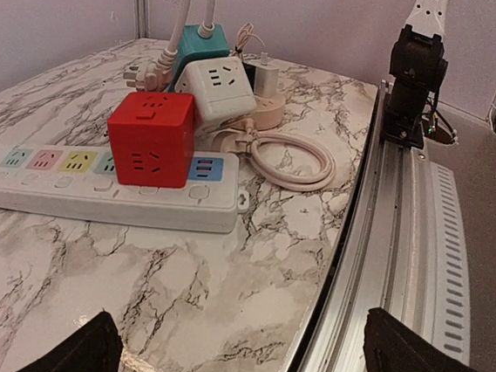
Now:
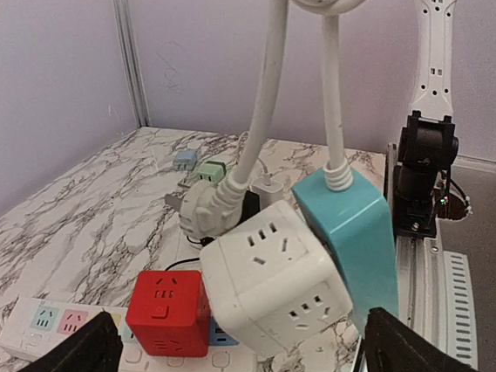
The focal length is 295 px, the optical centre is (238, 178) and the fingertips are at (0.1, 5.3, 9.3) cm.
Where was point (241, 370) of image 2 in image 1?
[220, 203]
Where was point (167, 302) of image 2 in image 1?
[155, 109]
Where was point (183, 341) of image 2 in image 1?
[164, 153]
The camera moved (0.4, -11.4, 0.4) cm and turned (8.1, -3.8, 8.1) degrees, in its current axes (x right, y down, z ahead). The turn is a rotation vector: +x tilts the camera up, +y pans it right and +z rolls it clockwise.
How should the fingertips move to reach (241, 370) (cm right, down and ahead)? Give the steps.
In image 1: (220, 203)
Lens distortion: too large to triangulate
Depth ≈ 21.8 cm
Right of the camera ≈ 0.2 cm
Down from the camera ≈ 16.6 cm
Offset = (right, down, depth) − fingertips = (0.2, 16.6, 21.8) − (0.1, 5.3, 9.3) = (0.1, 11.3, 12.5) cm
Between the fingers? no
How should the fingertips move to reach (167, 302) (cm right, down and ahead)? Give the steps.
In image 1: (155, 109)
Lens distortion: too large to triangulate
Depth ≈ 22.1 cm
Right of the camera ≈ -5.7 cm
Down from the camera ≈ 10.1 cm
Offset = (right, down, depth) − fingertips = (-5.7, 10.1, 22.1) − (0.1, 5.3, 9.3) = (-5.8, 4.8, 12.8) cm
Between the fingers? no
